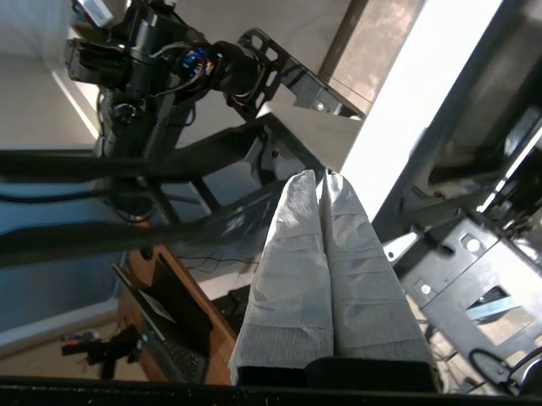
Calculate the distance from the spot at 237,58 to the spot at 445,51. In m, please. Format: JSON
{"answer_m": 0.501}

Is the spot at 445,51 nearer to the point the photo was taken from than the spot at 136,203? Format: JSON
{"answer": true}

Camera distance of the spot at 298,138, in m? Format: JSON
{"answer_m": 0.329}

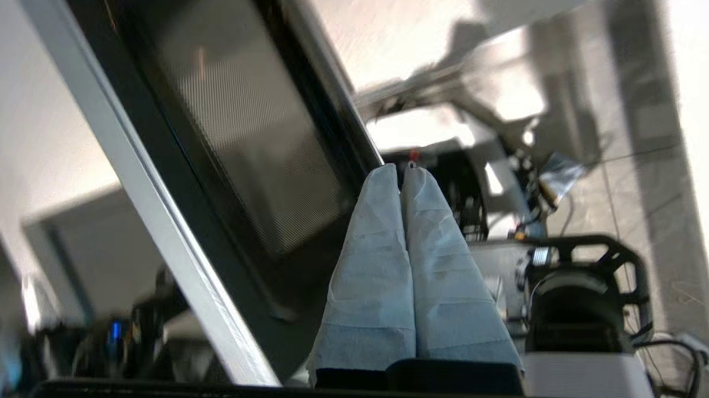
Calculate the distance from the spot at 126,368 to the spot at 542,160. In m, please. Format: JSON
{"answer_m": 1.068}

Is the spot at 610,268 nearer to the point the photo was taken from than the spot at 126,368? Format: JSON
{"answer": true}

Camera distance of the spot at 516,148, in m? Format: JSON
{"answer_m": 0.952}

